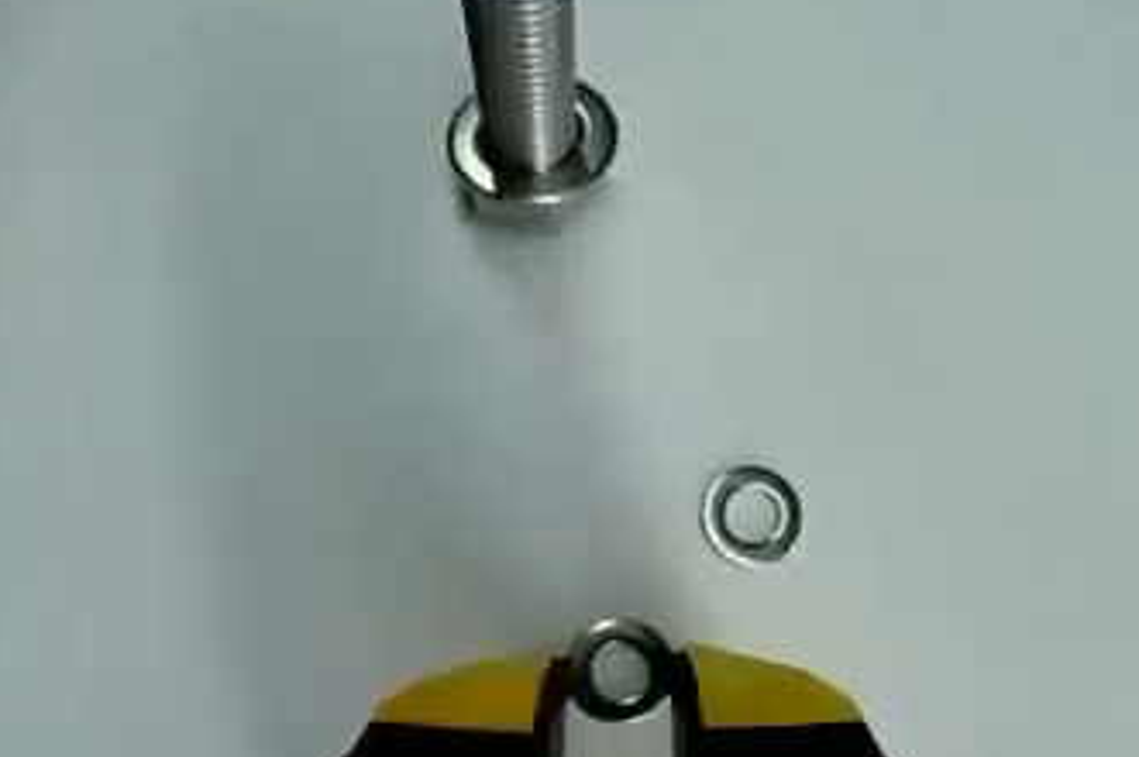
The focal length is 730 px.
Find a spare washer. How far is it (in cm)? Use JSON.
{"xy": [748, 517], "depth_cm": 13.5}
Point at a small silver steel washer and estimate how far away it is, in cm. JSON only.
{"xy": [614, 672], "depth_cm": 12.3}
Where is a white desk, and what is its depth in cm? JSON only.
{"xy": [1085, 201], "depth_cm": 16.8}
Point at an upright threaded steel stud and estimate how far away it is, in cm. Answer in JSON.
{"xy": [521, 56], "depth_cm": 12.1}
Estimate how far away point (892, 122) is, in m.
0.177
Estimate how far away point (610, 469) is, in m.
0.139
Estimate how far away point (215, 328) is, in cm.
15.2
